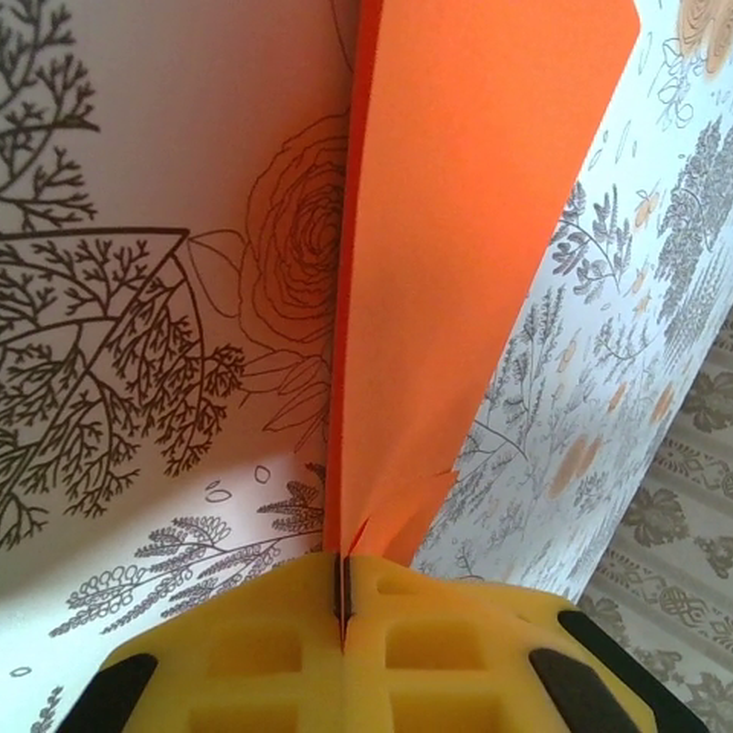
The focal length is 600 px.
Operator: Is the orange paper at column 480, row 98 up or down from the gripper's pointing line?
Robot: up
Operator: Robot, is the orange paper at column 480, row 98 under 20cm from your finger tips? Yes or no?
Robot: yes
